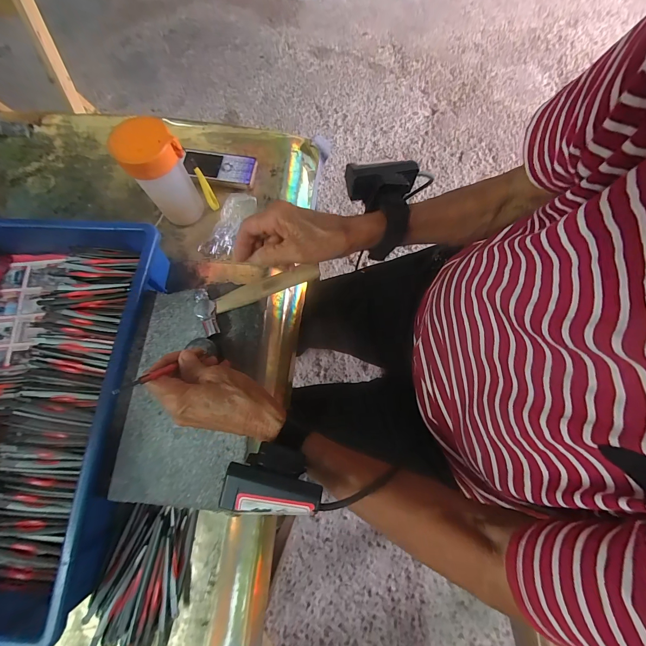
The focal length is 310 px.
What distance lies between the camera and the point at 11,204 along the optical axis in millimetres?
477

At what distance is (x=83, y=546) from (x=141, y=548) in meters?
0.052

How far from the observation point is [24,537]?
1.024 ft

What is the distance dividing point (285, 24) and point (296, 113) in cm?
52.1

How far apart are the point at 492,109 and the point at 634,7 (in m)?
1.005

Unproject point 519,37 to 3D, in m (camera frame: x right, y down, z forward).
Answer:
(0.871, -1.266, 1.357)

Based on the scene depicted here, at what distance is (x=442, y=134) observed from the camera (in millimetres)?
1210

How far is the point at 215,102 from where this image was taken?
1.266 m

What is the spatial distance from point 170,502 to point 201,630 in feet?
0.458

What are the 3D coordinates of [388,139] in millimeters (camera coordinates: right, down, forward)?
(265, -739, 1231)

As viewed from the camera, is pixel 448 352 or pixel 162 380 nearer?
pixel 162 380

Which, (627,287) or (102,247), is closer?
(627,287)

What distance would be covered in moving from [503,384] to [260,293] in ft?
0.854

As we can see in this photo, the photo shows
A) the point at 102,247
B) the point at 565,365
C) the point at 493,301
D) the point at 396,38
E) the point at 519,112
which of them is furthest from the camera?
the point at 396,38

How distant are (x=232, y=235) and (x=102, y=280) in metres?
0.179

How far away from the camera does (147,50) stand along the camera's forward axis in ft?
4.524

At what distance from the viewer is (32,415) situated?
0.335 m

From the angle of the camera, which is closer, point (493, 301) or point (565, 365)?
point (565, 365)

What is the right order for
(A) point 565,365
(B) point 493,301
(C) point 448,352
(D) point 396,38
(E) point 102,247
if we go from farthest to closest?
(D) point 396,38, (E) point 102,247, (C) point 448,352, (B) point 493,301, (A) point 565,365

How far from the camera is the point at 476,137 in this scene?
1199mm

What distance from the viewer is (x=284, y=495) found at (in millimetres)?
210

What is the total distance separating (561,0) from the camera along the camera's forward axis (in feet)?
4.662

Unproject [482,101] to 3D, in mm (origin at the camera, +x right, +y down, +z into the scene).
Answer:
(651, -906, 1249)
